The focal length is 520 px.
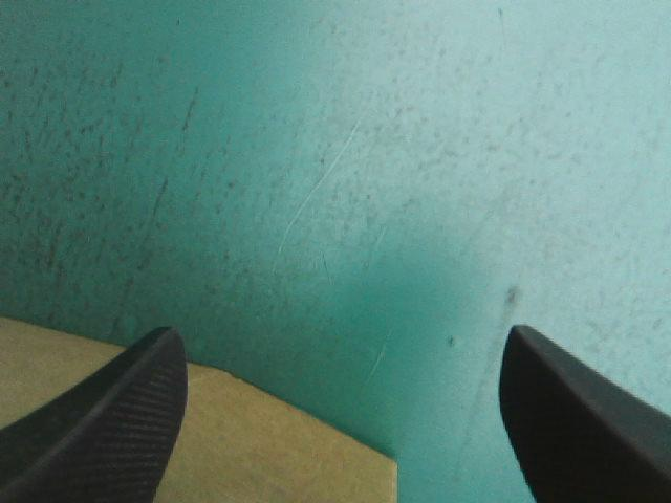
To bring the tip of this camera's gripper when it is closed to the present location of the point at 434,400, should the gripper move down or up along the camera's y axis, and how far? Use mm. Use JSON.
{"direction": "down", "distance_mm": 56}

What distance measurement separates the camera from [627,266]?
0.825ft

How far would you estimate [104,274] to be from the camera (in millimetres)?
290

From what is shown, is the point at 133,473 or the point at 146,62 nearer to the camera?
the point at 133,473

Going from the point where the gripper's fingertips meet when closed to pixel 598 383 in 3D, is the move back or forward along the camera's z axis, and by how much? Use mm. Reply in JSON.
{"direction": "back", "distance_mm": 30}

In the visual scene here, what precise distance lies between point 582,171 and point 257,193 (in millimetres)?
164

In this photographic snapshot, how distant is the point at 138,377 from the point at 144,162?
0.699ft

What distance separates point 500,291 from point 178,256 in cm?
17.1

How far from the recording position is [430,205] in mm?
265

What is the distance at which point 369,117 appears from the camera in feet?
0.886

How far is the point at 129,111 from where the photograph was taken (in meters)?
0.289

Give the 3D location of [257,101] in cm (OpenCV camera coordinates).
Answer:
(-4.1, -6.8, 27.9)

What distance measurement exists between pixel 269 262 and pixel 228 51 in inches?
4.58

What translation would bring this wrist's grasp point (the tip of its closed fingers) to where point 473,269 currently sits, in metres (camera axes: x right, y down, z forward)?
(0.069, -0.011, 0.139)

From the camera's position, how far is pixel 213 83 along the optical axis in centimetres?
28.3

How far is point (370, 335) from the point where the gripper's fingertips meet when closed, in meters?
0.149

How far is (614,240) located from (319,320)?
15.1 centimetres

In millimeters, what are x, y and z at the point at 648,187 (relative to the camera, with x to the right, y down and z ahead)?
(151, -19, 251)

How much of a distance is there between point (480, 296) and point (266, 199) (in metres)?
0.122

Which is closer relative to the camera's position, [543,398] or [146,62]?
[543,398]

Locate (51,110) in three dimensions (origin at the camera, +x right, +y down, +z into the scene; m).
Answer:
(-0.159, -0.066, 0.295)

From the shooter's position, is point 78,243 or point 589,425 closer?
point 589,425

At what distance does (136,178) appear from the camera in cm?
28.8

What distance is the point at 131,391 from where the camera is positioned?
0.094 metres

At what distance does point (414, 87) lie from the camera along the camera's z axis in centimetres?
26.7
